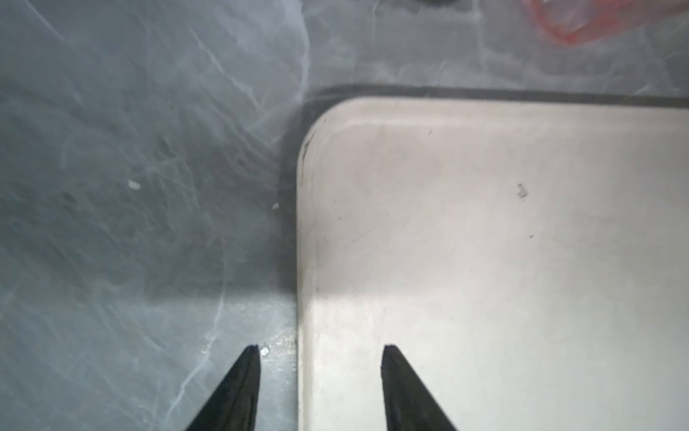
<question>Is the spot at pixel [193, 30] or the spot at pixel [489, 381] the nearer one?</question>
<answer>spot at pixel [193, 30]</answer>
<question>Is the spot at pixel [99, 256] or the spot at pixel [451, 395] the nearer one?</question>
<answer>spot at pixel [99, 256]</answer>
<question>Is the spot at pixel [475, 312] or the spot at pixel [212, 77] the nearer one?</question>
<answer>spot at pixel [212, 77]</answer>
